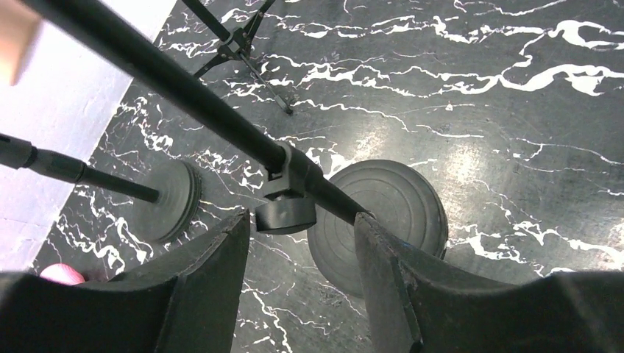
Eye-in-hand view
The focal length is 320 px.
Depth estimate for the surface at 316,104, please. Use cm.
Around 34.4 cm.
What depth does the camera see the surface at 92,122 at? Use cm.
Around 54.3 cm.
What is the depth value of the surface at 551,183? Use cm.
Around 21.9 cm.
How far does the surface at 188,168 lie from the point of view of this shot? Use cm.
Around 39.4 cm.
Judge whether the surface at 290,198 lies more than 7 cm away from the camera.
Yes.
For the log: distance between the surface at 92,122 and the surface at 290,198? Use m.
Around 0.550 m.
